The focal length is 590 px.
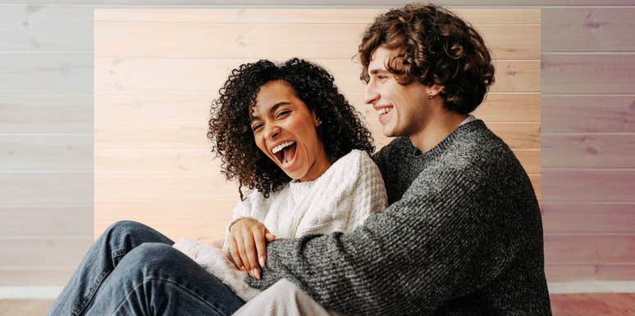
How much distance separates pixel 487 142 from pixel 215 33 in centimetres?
165

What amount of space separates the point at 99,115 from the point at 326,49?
1.04m

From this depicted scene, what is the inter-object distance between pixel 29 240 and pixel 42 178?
34cm

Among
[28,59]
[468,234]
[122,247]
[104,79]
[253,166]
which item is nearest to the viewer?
[468,234]

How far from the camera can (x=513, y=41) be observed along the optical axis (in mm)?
2602

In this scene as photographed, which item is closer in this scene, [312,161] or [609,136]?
[312,161]

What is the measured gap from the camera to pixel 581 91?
3061 mm

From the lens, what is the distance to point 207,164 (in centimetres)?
262

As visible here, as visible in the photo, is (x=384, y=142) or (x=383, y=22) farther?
(x=384, y=142)

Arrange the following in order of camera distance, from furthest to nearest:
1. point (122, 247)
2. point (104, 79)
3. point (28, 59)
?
point (28, 59) → point (104, 79) → point (122, 247)

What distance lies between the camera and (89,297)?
4.54 ft

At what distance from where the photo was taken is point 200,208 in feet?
8.61

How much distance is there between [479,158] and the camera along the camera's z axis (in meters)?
1.19

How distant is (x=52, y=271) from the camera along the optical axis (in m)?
3.12

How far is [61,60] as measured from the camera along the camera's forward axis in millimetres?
3055

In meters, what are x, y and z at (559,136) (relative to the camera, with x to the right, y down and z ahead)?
(1.27, -0.11, 3.07)

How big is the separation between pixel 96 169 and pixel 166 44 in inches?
24.7

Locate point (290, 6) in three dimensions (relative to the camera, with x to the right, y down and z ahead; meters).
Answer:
(-0.14, -0.78, 3.02)

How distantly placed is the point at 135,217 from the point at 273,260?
1.55 meters

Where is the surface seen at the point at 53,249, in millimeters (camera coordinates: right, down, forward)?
(-1398, 485, 3107)

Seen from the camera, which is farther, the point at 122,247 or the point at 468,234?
the point at 122,247

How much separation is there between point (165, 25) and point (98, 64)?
1.11ft

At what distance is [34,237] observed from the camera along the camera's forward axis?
3.11 metres
